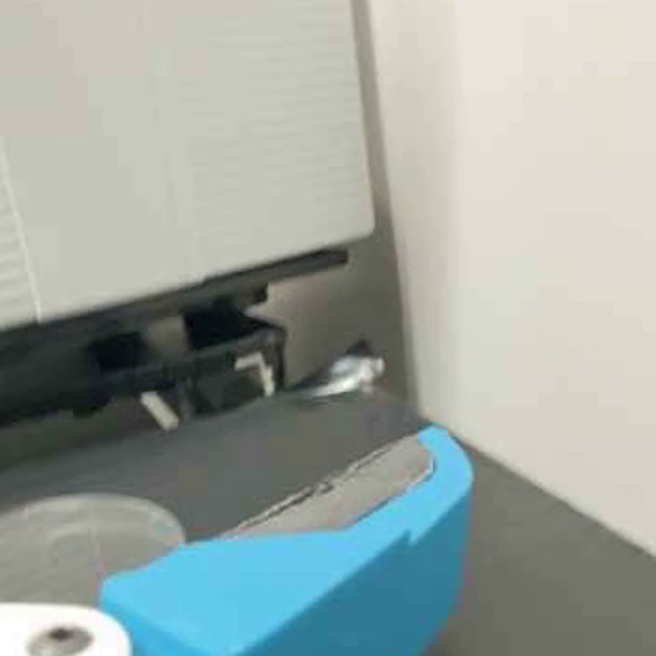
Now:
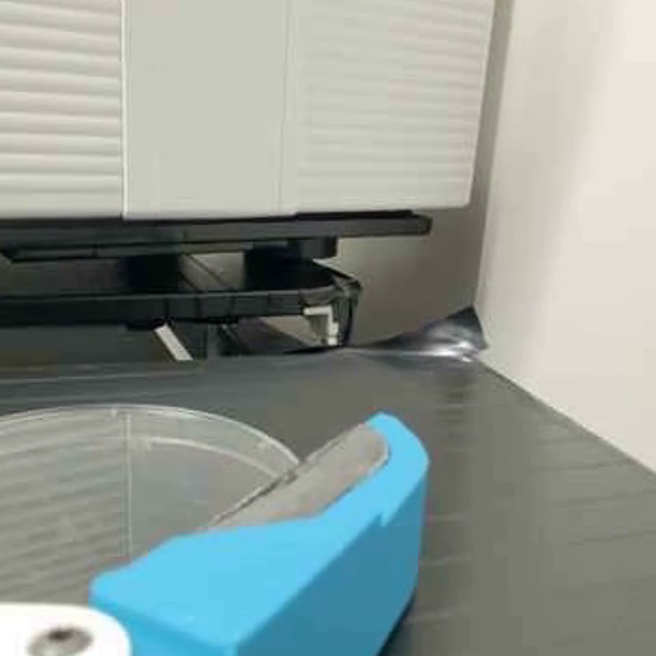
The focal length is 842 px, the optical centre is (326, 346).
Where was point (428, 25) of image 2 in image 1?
[289, 81]
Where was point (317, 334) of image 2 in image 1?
[258, 382]
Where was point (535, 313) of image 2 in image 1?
[455, 319]
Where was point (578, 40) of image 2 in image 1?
[429, 64]
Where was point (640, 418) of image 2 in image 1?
[560, 398]
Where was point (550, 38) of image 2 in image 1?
[406, 67]
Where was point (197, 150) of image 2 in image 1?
[95, 242]
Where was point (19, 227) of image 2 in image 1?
out of view
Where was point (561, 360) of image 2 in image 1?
[486, 358]
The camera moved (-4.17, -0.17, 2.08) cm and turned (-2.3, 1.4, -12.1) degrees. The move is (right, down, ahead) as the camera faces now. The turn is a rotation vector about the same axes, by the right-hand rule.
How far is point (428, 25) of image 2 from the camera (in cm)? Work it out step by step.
Match in image 1: (289, 81)
Lens distortion: small
Corrected for the turn = (289, 81) rotated by (2.3, -1.4, 12.1) degrees = (329, 39)
Disparity in x = 329 - 428 = -99 px
Pixels from centre = 329 - 326 = 3 px
Depth = (focal length × move right - pixels from centre × move ahead) / disparity = (842 × (-4.17) - 3 × 2.08) / (-99) = (-3511.14 - 6.24) / (-99) = -3517.38 / (-99) = 35.5 cm
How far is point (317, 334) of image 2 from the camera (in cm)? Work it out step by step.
Match in image 1: (258, 382)
Lens distortion: small
Corrected for the turn = (258, 382) rotated by (2.3, -1.4, 12.1) degrees = (235, 331)
Disparity in x = 235 - 317 = -82 px
Pixels from centre = 235 - 326 = -91 px
Depth = (focal length × move right - pixels from centre × move ahead) / disparity = (842 × (-4.17) - (-91) × 2.08) / (-82) = (-3511.14 - (-189.28)) / (-82) = -3321.86 / (-82) = 40.5 cm
